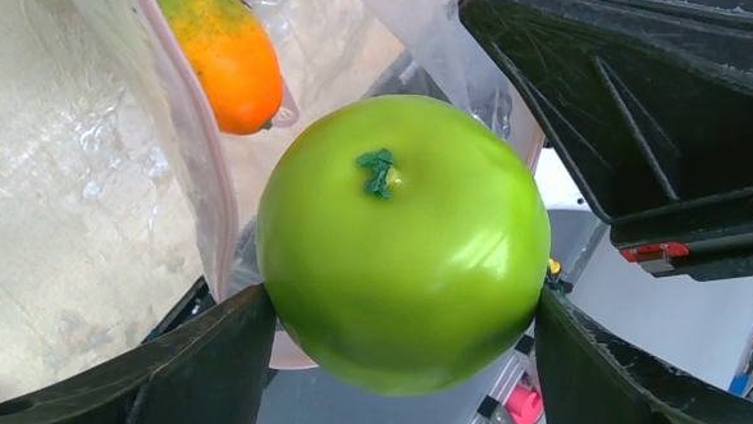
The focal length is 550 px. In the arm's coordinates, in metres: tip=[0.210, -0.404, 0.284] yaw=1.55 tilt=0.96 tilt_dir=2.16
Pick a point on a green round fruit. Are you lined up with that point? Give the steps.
Green round fruit: at (402, 233)
Where the gripper would land if lowered vertically: (404, 294)
Gap right in the picture ≈ -0.020 m
Gap up in the picture ≈ 0.029 m
Picture right, in the arm's axes = (cos(yaw), sin(yaw)) = (cos(1.55), sin(1.55)) = (0.021, 1.000)
Picture up, in the arm's axes = (-sin(yaw), cos(yaw)) = (-1.000, 0.021)
Move = gap right × picture right + gap up × picture up = -0.020 × (0.021, 1.000) + 0.029 × (-1.000, 0.021) = (-0.029, -0.019) m
Target = tip + move = (0.210, -0.404) + (-0.029, -0.019) = (0.181, -0.423) m
Distance to move = √((-0.029)² + (-0.019)²) = 0.035 m
Lined up (within 0.02 m)? 0.035 ≥ 0.02, so no
